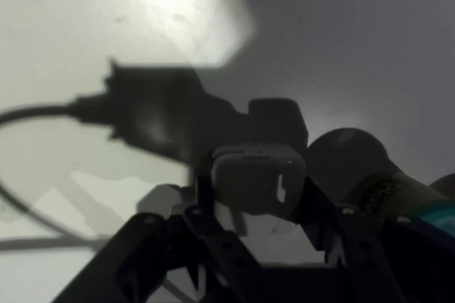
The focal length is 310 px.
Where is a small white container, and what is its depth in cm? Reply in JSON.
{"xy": [247, 181], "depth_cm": 14.7}
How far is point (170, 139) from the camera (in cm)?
17.0
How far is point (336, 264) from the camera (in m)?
0.103
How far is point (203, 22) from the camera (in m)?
0.151
